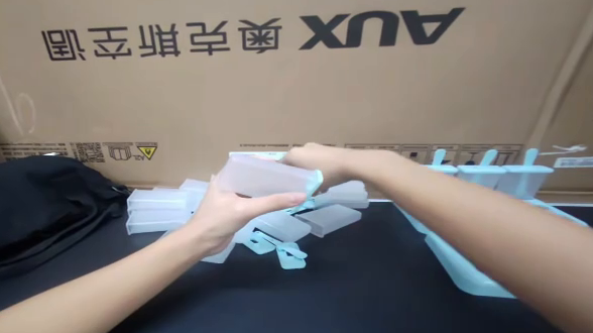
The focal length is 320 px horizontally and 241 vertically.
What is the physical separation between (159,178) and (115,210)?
0.105m

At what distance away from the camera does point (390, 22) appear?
457 millimetres

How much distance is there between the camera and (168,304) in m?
0.269

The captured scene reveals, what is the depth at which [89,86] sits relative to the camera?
475 millimetres

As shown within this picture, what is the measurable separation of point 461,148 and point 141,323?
0.521m

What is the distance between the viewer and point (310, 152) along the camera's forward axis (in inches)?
14.76

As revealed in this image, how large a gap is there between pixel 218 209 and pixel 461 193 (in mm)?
195

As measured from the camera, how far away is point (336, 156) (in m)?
0.350

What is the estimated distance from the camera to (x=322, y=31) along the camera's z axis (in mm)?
454

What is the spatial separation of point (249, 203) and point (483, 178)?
0.399 m

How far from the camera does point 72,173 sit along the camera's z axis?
458mm

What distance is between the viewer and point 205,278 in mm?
316

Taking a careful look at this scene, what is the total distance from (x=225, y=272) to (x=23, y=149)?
0.493 meters

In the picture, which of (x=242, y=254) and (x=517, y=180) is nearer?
(x=242, y=254)

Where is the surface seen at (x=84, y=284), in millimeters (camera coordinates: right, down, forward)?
(-161, 119, 212)

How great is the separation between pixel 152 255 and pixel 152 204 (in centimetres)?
21.7

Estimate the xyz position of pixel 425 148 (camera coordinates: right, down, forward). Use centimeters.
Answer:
(19.0, -3.3, 53.1)

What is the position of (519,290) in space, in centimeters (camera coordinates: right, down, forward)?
(13.3, 10.0, 20.9)

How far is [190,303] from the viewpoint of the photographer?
0.275 metres
